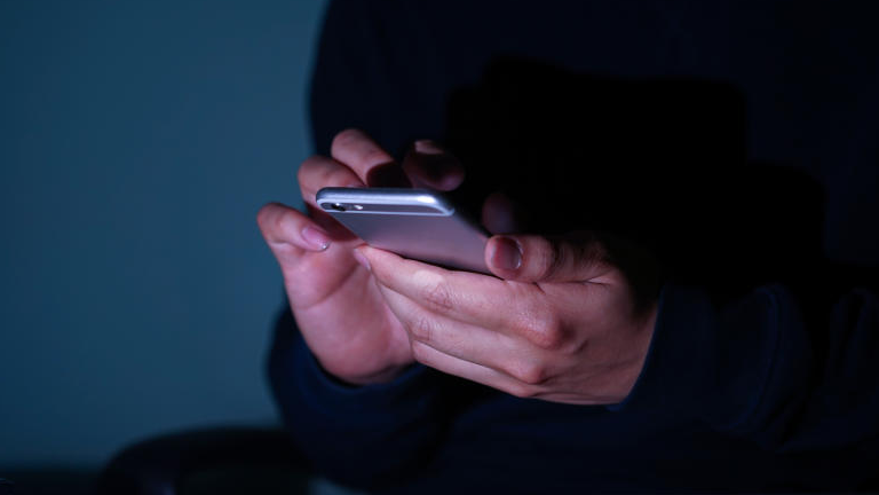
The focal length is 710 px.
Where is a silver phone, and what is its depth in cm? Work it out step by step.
Location: (409, 224)
Endpoints: (317, 194), (482, 249)
Size in the image = √((482 − 317)² + (249 − 194)²) = 174 px
Actual size ≈ 8.3 cm
Depth = focal length × actual size / size in the image = 710 × 8.3 / 174 = 33.9 cm
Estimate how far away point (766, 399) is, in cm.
42.9
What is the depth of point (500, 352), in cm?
41.4
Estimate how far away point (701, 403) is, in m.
0.433
